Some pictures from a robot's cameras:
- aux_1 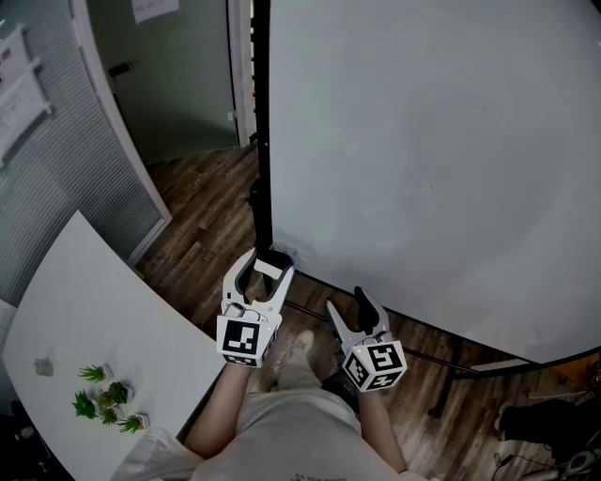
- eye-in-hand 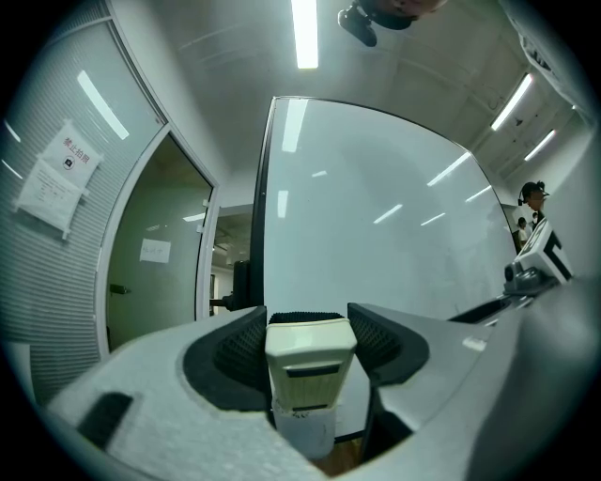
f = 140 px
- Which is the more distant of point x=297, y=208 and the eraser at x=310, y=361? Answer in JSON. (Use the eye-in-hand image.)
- {"value": "point x=297, y=208"}
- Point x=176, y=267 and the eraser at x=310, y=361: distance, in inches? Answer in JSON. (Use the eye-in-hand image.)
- {"value_in": 58.4}
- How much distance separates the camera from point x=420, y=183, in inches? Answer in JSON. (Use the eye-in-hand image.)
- {"value_in": 11.1}
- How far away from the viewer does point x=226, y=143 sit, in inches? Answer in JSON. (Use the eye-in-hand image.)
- {"value_in": 63.6}
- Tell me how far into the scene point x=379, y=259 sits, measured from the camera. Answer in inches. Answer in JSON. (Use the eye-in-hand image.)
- {"value_in": 8.3}
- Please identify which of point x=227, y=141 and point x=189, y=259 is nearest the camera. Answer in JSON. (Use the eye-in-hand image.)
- {"value": "point x=189, y=259"}
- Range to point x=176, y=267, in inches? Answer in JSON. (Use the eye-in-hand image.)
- {"value_in": 39.8}
